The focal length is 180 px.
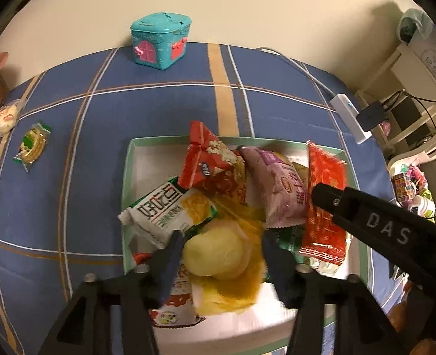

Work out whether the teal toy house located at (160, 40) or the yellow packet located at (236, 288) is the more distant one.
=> Farther: the teal toy house
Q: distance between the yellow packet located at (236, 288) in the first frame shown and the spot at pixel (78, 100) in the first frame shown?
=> I'd say 12.7 in.
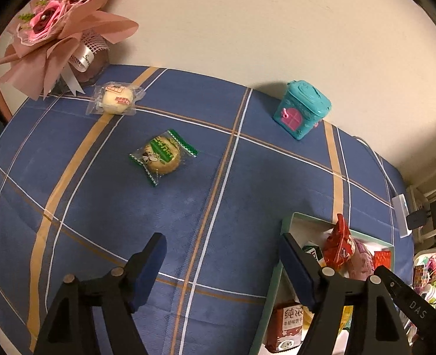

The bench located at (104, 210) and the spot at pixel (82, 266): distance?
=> Approximately 3.2 in.
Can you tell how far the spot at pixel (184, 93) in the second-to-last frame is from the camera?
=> Its depth is about 9.2 in.
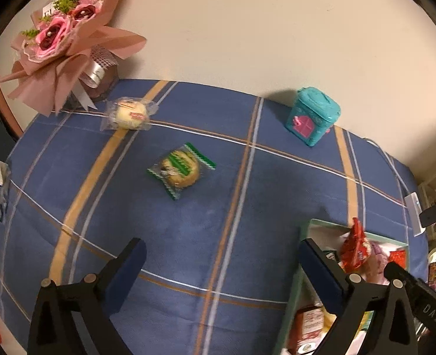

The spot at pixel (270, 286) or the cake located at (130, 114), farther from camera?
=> That's the cake located at (130, 114).
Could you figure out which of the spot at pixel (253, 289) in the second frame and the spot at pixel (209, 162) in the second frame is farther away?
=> The spot at pixel (209, 162) in the second frame, I'd say.
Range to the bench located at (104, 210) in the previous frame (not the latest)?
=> About 7.8 in from the camera.
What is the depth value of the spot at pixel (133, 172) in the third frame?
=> It's 9.8 in away.
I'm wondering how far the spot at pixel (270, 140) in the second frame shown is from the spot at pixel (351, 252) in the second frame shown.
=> I'd say 8.5 in.
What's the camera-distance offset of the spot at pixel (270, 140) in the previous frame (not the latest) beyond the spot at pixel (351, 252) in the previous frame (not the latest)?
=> It's 5.0 in farther away.
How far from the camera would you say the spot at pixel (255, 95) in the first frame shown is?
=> Roughly 10.3 in from the viewpoint.
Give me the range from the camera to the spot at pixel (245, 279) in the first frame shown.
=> Approximately 5.0 in.
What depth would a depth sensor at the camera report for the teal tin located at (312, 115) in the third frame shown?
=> Estimated at 10.3 in.
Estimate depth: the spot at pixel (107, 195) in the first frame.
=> The camera is 6.6 in from the spot at pixel (107, 195) in the first frame.
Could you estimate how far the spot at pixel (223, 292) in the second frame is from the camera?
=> I'd estimate 7.1 in.
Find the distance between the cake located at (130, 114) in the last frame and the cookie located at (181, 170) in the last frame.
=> About 5.4 in apart.
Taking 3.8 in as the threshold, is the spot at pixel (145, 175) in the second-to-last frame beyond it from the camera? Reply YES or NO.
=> YES
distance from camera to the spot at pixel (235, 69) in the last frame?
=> Close to 13.1 in.
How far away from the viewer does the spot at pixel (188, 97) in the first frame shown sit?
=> Estimated at 9.2 in.
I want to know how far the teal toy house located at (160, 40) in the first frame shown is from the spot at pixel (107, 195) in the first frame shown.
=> Estimated: 8.6 in.
